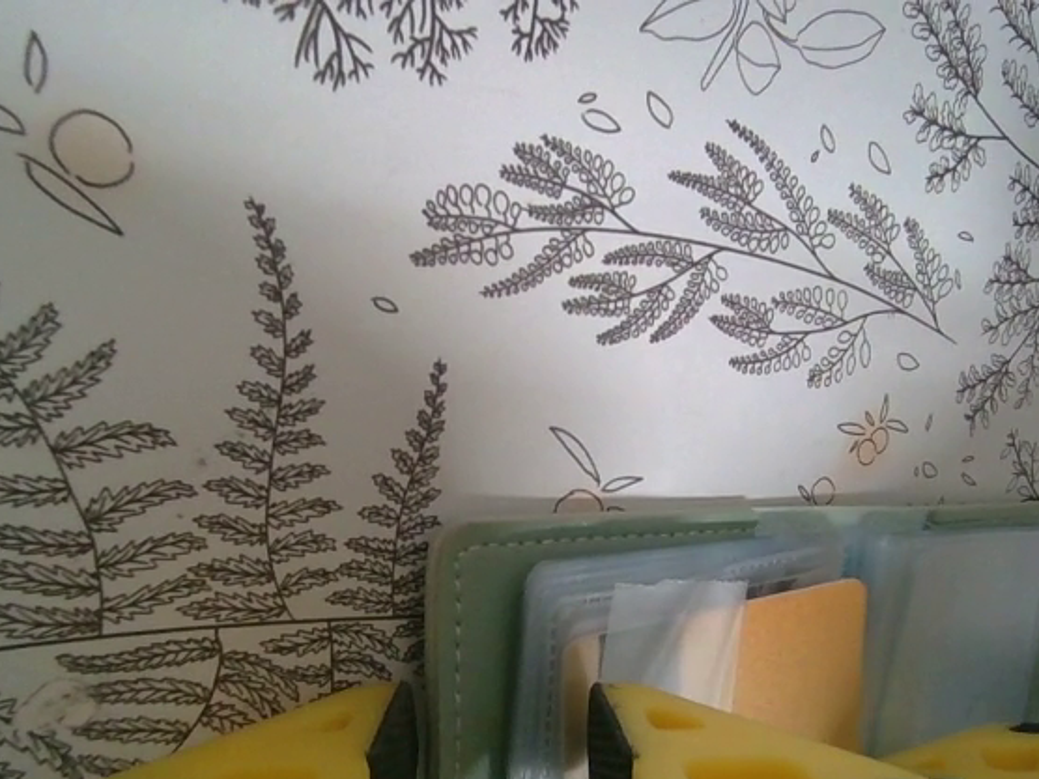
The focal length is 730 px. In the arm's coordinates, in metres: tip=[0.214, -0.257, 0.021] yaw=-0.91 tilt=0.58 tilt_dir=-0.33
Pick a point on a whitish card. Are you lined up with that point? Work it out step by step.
Whitish card: pixel (679, 636)
Where the gripper would land: (487, 702)
Offset right in the picture: about 0.031 m
Offset up in the picture: about 0.004 m
Picture right, in the arm's axes = (cos(yaw), sin(yaw)) = (cos(-0.91), sin(-0.91)) = (0.614, -0.790)
Picture up, in the arm's axes = (-sin(yaw), cos(yaw)) = (0.790, 0.614)
Move = offset right * picture right + offset up * picture up = 0.031 * (0.614, -0.790) + 0.004 * (0.790, 0.614) = (0.022, -0.022) m
New position = tip + move = (0.214, -0.257) + (0.022, -0.022) = (0.236, -0.279) m
Length of the move = sqrt(0.022^2 + (-0.022)^2) = 0.031 m
Lined up (within 0.02 m)? 0.031 >= 0.02, so no
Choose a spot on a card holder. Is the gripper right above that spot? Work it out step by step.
Card holder: pixel (468, 617)
Where the gripper would land: (487, 702)
Offset right in the picture: about -0.002 m
Offset up in the picture: about 0.012 m
Picture right, in the arm's axes = (cos(yaw), sin(yaw)) = (cos(-0.91), sin(-0.91)) = (0.614, -0.790)
Picture up, in the arm's axes = (-sin(yaw), cos(yaw)) = (0.790, 0.614)
Move = offset right * picture right + offset up * picture up = -0.002 * (0.614, -0.790) + 0.012 * (0.790, 0.614) = (0.008, 0.009) m
New position = tip + move = (0.214, -0.257) + (0.008, 0.009) = (0.222, -0.248) m
Length of the move = sqrt(0.008^2 + 0.009^2) = 0.012 m
Lined up (within 0.02 m)? 0.012 < 0.02, so yes
